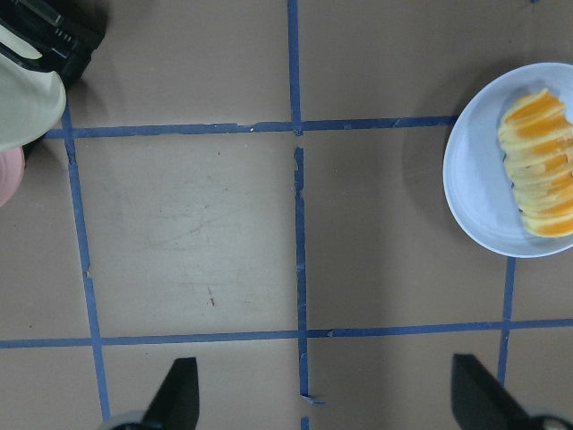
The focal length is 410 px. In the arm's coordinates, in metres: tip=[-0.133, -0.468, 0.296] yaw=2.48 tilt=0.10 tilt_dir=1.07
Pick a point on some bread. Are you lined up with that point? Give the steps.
Bread: at (535, 132)
Where the gripper would land: (295, 212)
Offset right in the image ≈ 0.231 m
Offset up in the image ≈ 0.085 m
Image right, in the arm's axes = (cos(yaw), sin(yaw)) = (cos(2.48), sin(2.48)) = (-0.789, 0.614)
Image up, in the arm's axes = (-sin(yaw), cos(yaw)) = (-0.614, -0.789)
Move = offset right * image right + offset up * image up = 0.231 * (-0.789, 0.614) + 0.085 * (-0.614, -0.789) = (-0.234, 0.075) m
Target = tip + move = (-0.133, -0.468) + (-0.234, 0.075) = (-0.367, -0.393) m
Length of the move = sqrt((-0.234)^2 + 0.075^2) = 0.246 m
Lined up (within 0.02 m)? 0.246 >= 0.02, so no
